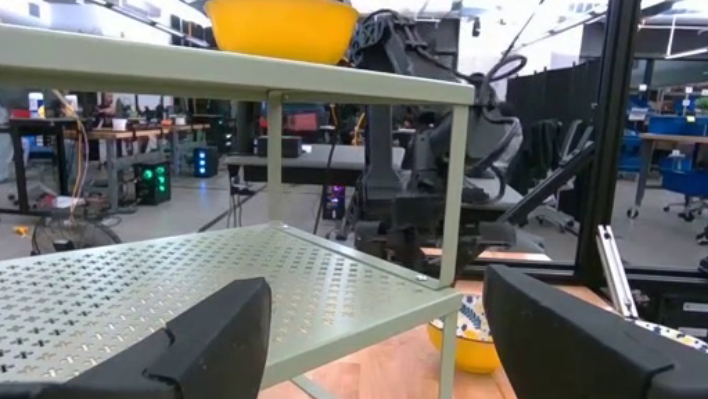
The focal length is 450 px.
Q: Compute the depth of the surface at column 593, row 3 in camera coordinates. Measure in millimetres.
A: 3890 mm
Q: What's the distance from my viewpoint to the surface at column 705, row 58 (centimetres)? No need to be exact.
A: 408 cm
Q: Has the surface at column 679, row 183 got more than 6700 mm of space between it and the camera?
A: No
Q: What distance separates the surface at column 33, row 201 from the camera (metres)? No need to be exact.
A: 3.79 m
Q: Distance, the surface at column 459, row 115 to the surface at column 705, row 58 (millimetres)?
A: 4990 mm
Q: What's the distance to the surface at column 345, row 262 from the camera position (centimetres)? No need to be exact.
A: 35 cm
